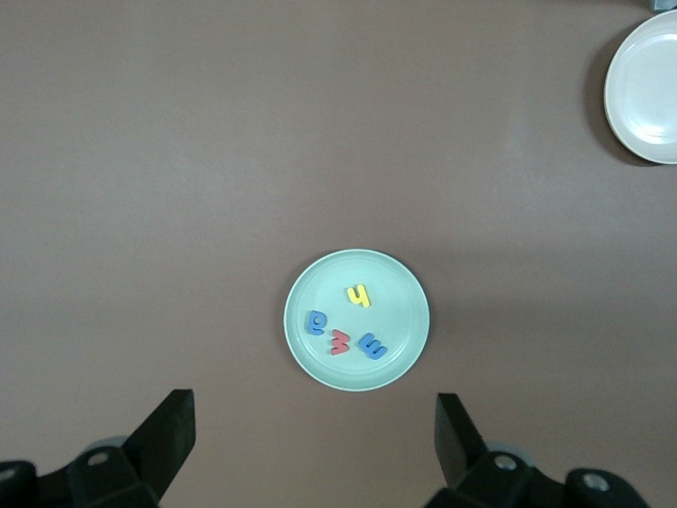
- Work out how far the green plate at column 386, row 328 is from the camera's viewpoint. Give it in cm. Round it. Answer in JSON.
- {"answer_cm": 59}
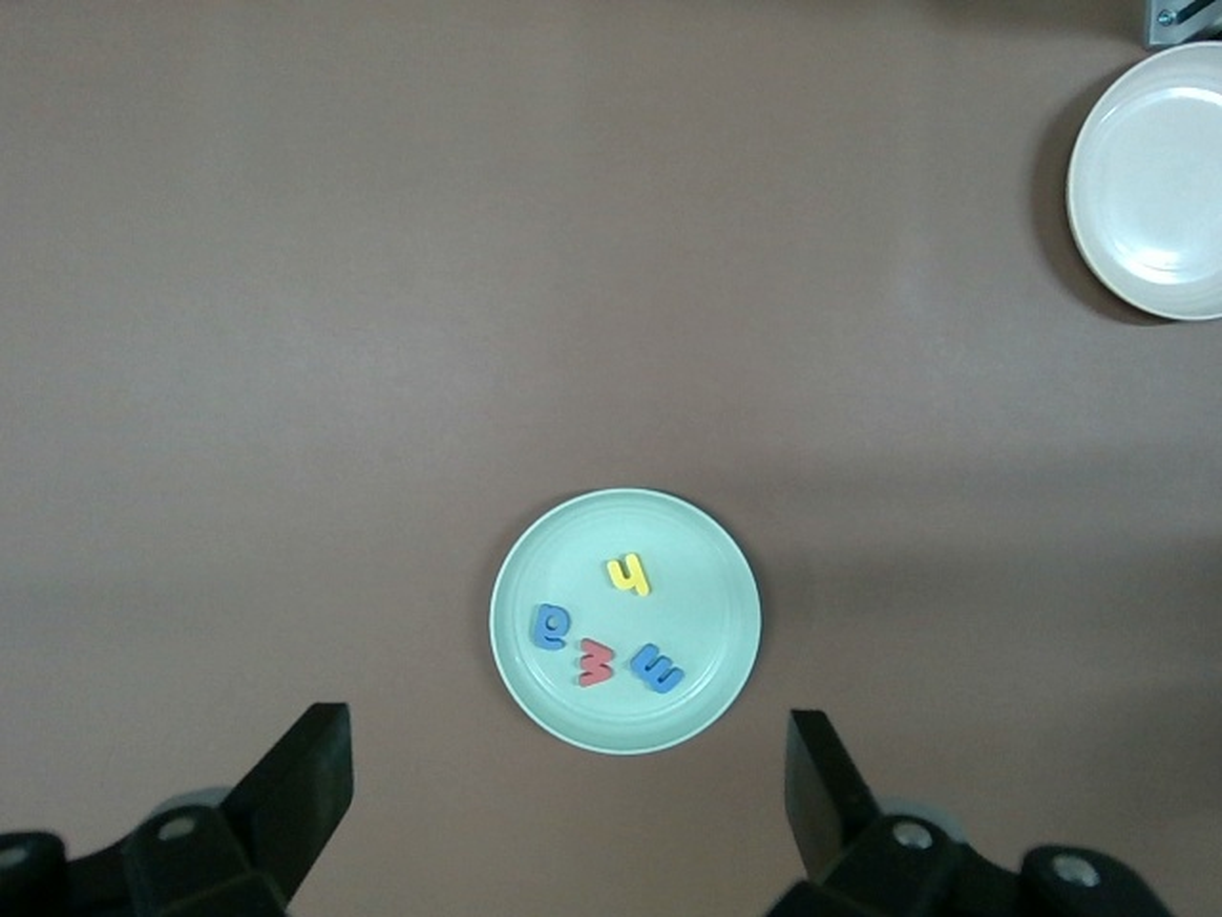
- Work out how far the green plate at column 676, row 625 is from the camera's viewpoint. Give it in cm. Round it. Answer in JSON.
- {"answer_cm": 57}
